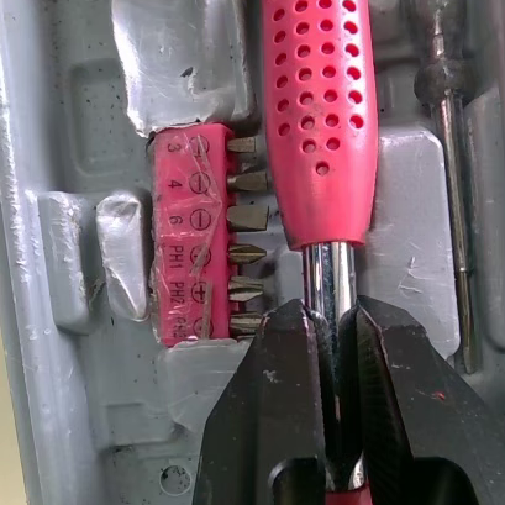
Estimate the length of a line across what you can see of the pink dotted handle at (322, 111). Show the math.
Physical span ~ 2.1 cm
Edges: (266, 114), (376, 109)
Span in pixels = sqrt((376 - 266)**2 + (114 - 109)**2) = 110 px
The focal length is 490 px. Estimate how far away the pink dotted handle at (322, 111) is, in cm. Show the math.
Distance from the camera = focal length * physical span / span in pixels = 490 * 2.1 / 110 = 9.4 cm
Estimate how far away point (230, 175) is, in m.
0.10
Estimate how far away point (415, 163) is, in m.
0.10
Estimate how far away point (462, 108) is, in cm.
10.2
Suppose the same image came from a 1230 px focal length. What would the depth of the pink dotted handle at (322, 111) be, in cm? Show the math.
Distance from the camera = focal length * physical span / span in pixels = 1230 * 2.1 / 110 = 23.5 cm
